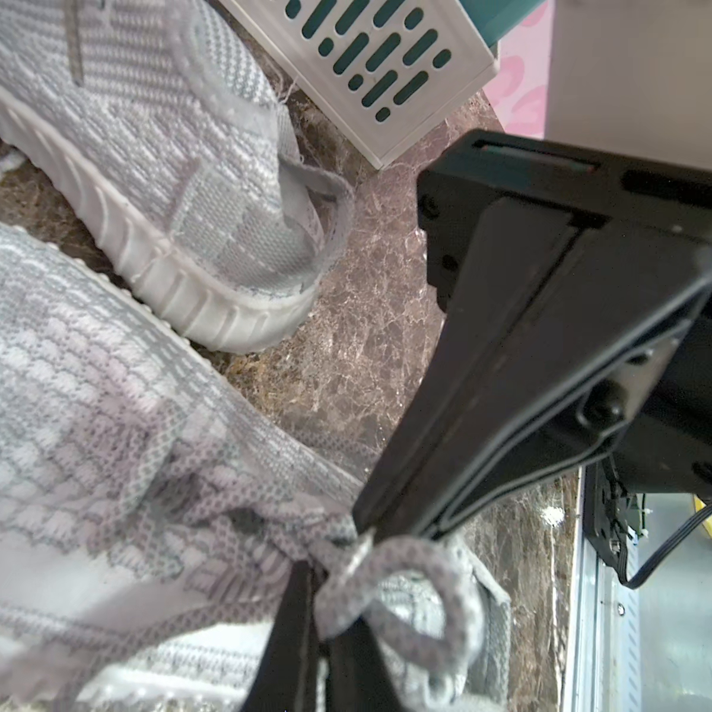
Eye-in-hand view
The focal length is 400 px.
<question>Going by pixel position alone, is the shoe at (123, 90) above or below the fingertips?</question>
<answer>Above</answer>
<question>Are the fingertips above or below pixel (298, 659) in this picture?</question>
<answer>Above</answer>
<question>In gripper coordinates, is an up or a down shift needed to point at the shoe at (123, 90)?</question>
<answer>Up</answer>
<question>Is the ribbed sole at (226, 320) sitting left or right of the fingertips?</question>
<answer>Left</answer>
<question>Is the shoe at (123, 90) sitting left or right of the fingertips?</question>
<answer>Left</answer>
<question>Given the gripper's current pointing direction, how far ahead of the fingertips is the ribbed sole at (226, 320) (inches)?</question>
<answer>Approximately 2.8 in</answer>
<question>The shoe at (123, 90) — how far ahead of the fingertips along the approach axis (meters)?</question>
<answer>Approximately 0.058 m</answer>
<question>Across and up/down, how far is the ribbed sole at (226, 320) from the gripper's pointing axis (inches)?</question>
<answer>Left: 1.4 in and up: 1.3 in</answer>
